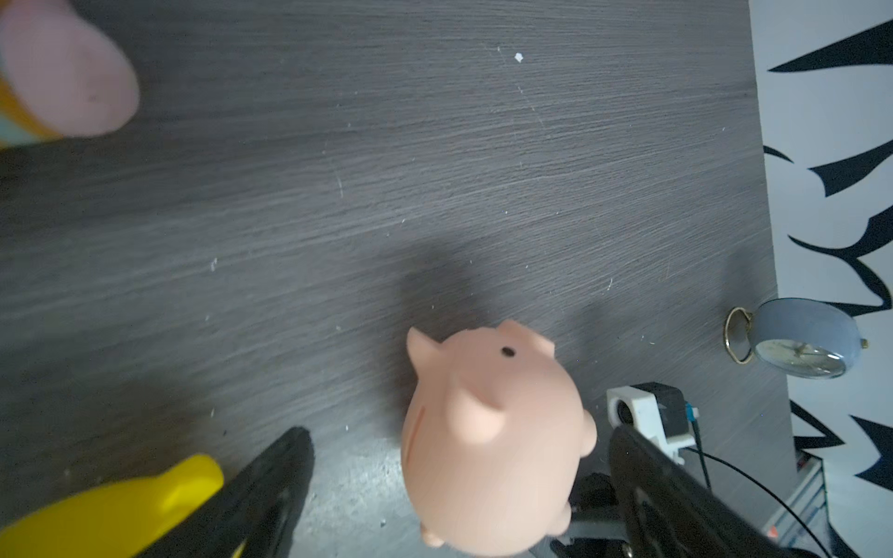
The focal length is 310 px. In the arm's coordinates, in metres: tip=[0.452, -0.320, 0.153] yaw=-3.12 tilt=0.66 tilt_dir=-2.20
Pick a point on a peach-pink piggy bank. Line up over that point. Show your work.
Peach-pink piggy bank: pixel (488, 501)
Where the gripper would land: (373, 354)
Gap right in the picture ≈ 0.028 m
Gap up in the picture ≈ -0.040 m
Picture right, in the arm's axes = (cos(yaw), sin(yaw)) = (cos(-3.12), sin(-3.12)) = (-1.000, -0.022)
Picture up, in the arm's axes = (-sin(yaw), cos(yaw)) = (0.022, -1.000)
Move = gap right * picture right + gap up * picture up = 0.028 * (-1.000, -0.022) + (-0.040) * (0.022, -1.000) = (-0.029, 0.039) m
New position = tip + move = (0.452, -0.320) + (-0.029, 0.039) = (0.423, -0.281) m
Distance to move = sqrt((-0.029)^2 + 0.039^2) = 0.049 m
Lined up already (within 0.02 m)? 0.049 >= 0.02, so no
